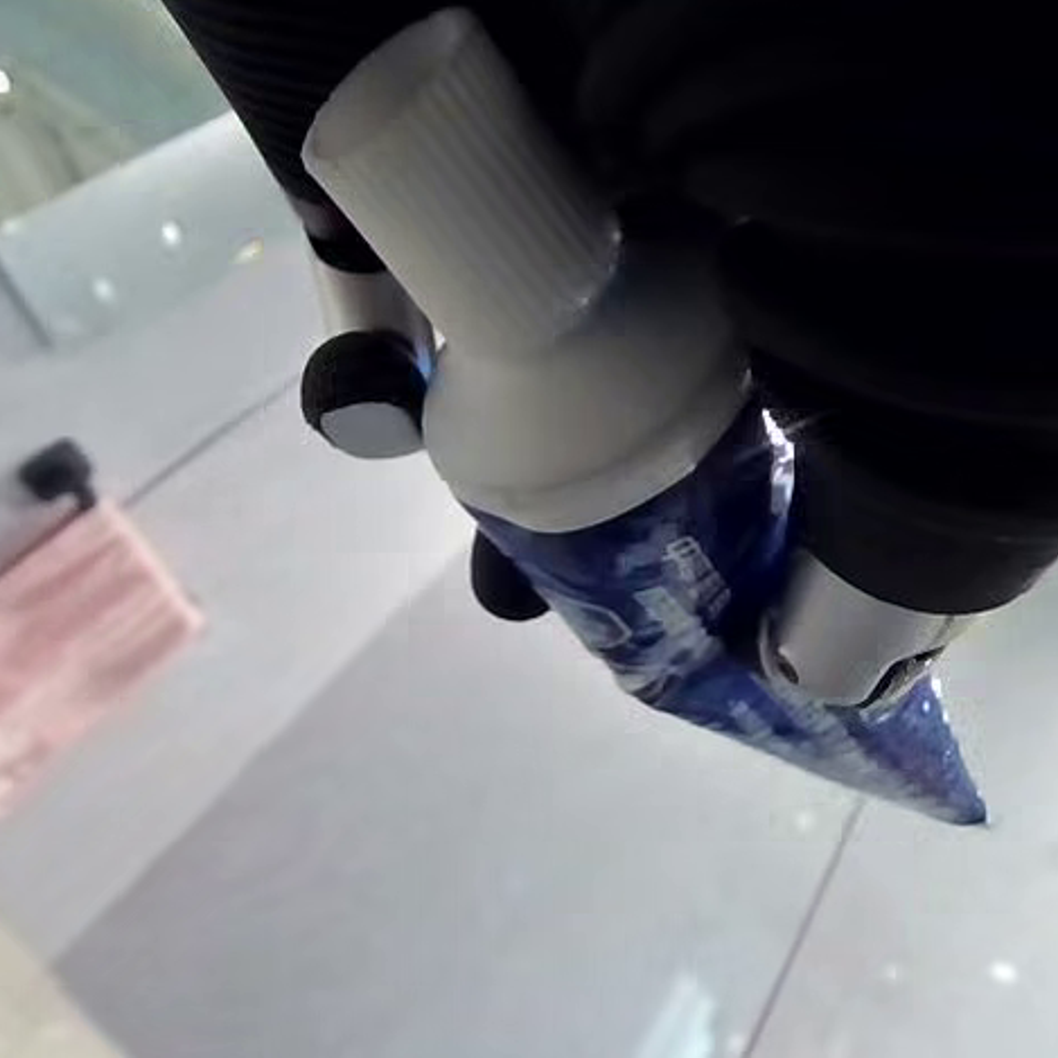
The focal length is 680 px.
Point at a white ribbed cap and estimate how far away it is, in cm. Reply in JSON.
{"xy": [429, 145], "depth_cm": 5.9}
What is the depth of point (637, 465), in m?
0.075
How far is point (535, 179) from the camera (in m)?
0.063
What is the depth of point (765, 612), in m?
0.101
